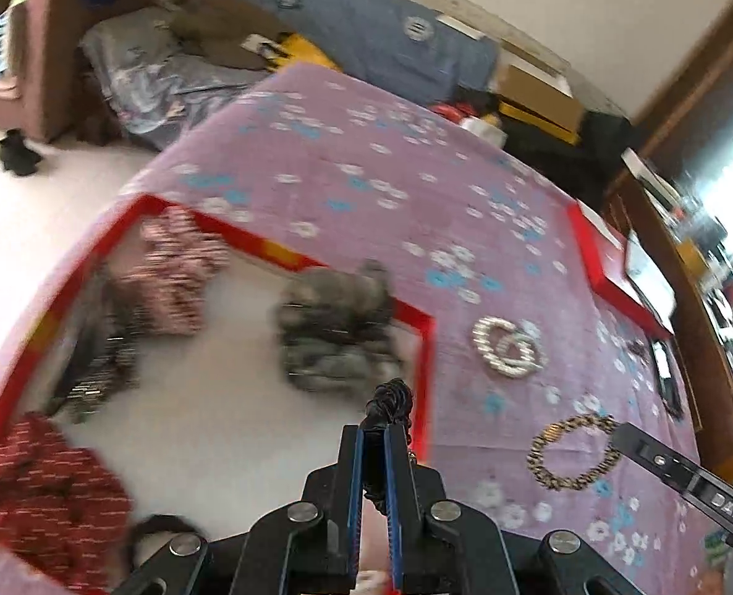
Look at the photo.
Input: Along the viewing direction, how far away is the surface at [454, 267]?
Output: About 41.4cm
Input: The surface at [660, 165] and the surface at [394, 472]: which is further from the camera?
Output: The surface at [660, 165]
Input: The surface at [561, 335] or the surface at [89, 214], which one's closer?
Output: The surface at [561, 335]
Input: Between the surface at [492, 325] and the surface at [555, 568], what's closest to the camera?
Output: The surface at [555, 568]
